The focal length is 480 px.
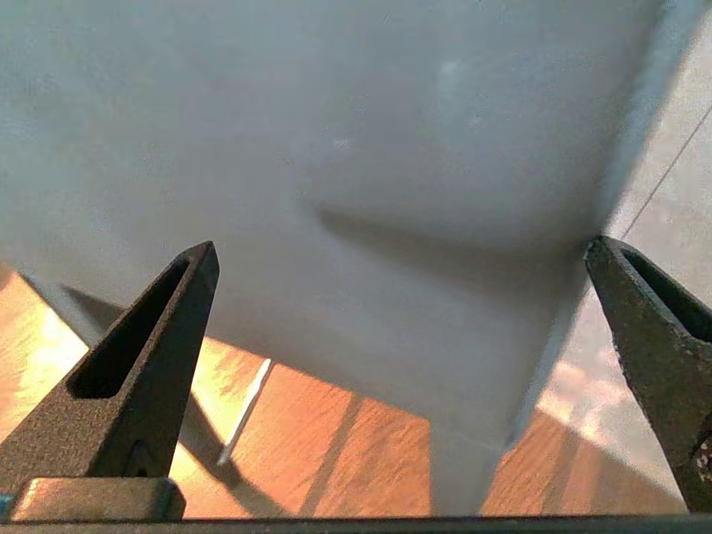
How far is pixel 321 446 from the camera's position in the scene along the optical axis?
75.4 centimetres

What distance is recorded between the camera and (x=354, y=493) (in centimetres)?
70.7

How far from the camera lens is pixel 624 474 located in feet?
2.26

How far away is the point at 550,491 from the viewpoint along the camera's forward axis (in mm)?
688

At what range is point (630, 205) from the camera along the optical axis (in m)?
1.04

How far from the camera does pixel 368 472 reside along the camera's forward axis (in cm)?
72.4
